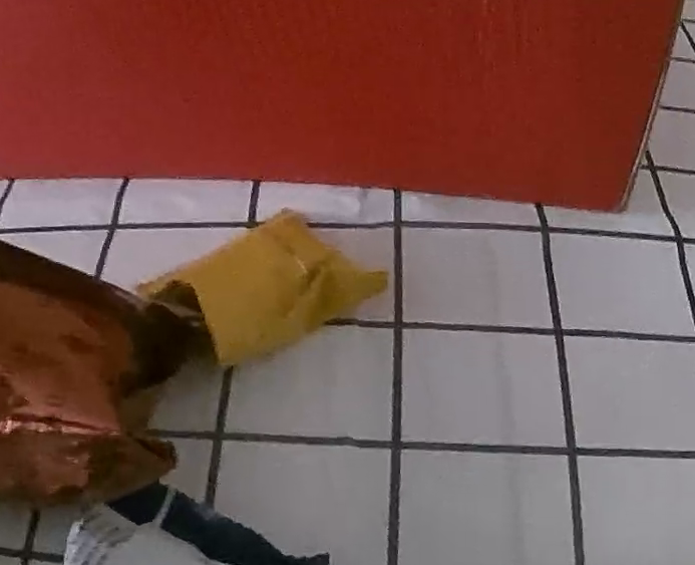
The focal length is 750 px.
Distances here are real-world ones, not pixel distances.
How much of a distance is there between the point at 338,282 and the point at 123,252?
77 millimetres

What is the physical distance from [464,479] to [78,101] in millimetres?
163

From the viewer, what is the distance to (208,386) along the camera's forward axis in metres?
0.203

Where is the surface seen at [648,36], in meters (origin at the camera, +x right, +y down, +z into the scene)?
(0.081, -0.068, 0.183)

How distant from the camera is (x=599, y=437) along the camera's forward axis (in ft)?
0.628

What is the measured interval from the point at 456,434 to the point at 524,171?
0.290 feet

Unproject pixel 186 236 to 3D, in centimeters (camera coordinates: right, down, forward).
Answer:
(-5.2, -1.6, 23.9)

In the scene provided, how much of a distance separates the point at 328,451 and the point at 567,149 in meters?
0.116

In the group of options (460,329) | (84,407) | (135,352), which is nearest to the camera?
(84,407)

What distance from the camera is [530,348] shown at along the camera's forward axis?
209 millimetres

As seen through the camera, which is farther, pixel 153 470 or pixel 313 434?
pixel 313 434

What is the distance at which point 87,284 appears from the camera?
0.174 m

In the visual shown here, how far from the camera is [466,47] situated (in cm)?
19.4

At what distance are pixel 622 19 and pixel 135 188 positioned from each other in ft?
0.548

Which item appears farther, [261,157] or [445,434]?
[261,157]

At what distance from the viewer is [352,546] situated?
0.174 metres

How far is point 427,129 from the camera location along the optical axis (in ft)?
0.731

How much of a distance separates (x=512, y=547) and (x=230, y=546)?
0.228ft

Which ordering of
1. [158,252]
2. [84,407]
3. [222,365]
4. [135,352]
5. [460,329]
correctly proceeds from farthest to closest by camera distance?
[158,252] → [460,329] → [222,365] → [135,352] → [84,407]

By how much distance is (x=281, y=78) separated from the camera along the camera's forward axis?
0.211 m

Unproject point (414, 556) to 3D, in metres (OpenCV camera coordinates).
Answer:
(0.017, 0.066, 0.172)

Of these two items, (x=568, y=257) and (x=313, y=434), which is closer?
(x=313, y=434)

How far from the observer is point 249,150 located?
23.8 centimetres
